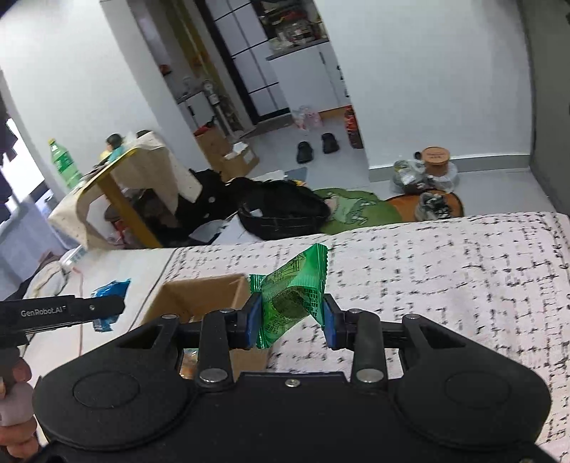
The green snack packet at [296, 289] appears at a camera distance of 5.1 inches.
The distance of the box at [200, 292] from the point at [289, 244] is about 7.1 inches.
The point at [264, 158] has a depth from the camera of 84.9 inches.
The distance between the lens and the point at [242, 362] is 10.2 inches.
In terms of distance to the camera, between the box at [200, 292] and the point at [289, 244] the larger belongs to the point at [289, 244].
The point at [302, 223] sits 44.0 inches from the camera.
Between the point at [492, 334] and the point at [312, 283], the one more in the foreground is the point at [312, 283].
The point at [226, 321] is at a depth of 3.7 inches.
